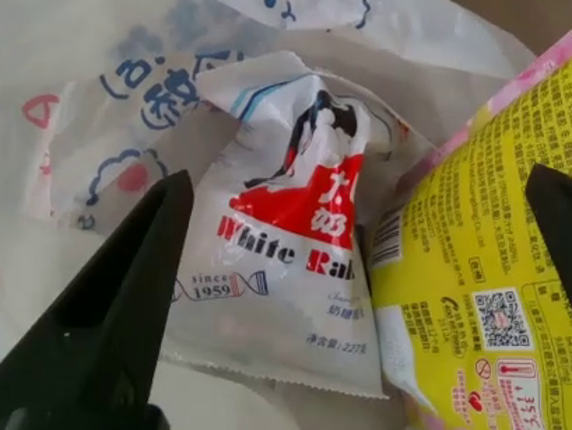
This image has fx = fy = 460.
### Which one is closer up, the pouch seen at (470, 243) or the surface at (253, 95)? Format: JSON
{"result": "pouch seen at (470, 243)"}

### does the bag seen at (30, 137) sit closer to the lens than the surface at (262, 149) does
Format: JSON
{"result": true}

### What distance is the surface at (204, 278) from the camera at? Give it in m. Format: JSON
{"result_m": 0.206}

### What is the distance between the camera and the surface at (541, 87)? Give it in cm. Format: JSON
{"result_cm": 16.8}

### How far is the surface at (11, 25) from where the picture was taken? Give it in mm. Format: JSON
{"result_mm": 175}

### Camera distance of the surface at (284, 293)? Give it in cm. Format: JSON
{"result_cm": 20.6}

